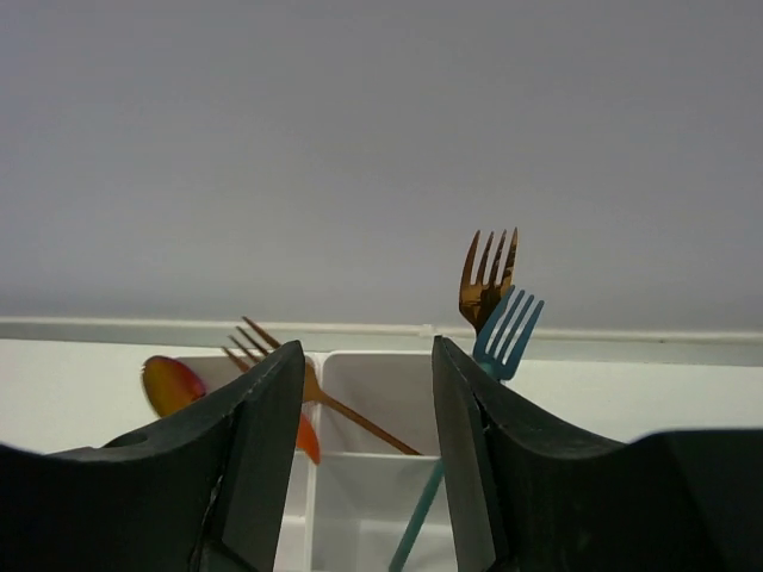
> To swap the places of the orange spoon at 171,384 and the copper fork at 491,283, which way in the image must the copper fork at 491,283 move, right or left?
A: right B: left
B
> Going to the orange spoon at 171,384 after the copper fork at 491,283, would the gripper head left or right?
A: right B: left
B
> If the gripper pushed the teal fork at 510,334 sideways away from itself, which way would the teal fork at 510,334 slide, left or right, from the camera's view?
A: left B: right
B
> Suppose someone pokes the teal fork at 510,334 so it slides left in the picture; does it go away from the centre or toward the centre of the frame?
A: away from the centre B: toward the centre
B
